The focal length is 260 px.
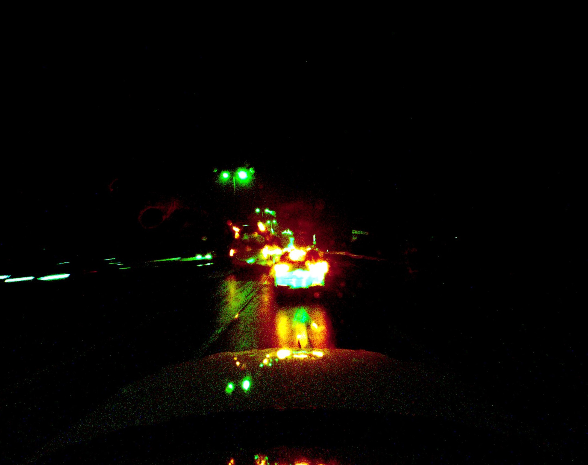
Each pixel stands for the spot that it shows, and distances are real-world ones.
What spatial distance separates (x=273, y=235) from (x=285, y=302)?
18073 millimetres

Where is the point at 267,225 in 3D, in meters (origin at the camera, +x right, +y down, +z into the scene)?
(-1.86, -0.47, 18.32)

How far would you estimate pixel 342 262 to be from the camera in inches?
1098

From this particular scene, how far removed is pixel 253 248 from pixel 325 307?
38.9ft

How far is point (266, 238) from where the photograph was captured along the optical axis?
1810 centimetres

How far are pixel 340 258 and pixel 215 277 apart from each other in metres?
23.2

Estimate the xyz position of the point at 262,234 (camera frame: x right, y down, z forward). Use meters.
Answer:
(-2.15, 0.17, 18.18)

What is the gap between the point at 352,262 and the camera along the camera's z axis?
24770 mm

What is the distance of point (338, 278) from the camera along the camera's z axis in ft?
42.5

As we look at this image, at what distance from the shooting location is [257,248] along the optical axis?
18.1m

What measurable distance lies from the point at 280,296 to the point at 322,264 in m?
1.78

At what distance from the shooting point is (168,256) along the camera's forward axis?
34965 mm

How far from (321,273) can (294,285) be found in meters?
0.92

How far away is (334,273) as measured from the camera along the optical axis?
15.6 m

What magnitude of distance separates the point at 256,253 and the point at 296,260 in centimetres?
999

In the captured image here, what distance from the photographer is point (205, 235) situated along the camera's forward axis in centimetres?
7862

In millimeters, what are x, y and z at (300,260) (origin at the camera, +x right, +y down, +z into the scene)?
(219, 892, 8435)

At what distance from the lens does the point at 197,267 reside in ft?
58.1
